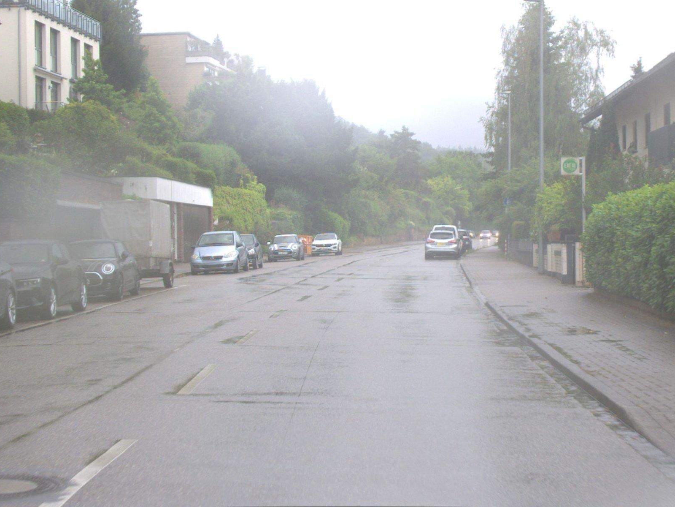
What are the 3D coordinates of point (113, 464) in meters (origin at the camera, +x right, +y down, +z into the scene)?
(-1.42, 1.33, 9.21)

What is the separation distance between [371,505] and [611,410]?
15.1ft

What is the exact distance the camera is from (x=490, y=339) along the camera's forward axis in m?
19.2

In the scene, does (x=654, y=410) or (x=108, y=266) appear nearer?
(x=654, y=410)

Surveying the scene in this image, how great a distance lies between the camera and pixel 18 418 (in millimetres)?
11672

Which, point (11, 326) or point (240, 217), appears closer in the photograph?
point (11, 326)

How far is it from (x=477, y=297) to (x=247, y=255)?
939 inches

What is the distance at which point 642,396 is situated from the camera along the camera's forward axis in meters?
12.5

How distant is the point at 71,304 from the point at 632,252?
34.0 feet

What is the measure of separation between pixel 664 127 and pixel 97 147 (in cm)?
2287

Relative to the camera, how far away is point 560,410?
12.1 metres

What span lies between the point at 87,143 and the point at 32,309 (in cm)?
3681

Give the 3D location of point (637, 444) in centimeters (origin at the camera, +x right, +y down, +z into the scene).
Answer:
(215, 136, 1035)

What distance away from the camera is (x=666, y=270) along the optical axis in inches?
915

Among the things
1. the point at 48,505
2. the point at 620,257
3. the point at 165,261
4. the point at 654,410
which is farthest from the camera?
the point at 165,261

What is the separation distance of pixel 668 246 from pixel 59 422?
532 inches

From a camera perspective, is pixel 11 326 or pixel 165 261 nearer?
pixel 11 326

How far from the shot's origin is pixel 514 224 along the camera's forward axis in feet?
258

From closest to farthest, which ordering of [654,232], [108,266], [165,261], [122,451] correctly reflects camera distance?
[122,451]
[654,232]
[108,266]
[165,261]

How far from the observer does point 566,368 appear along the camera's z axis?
15689 millimetres

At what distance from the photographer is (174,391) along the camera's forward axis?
1338cm

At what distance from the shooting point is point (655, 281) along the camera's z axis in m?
24.6

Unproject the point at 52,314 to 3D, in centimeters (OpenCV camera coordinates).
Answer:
(-531, 114, 2688)
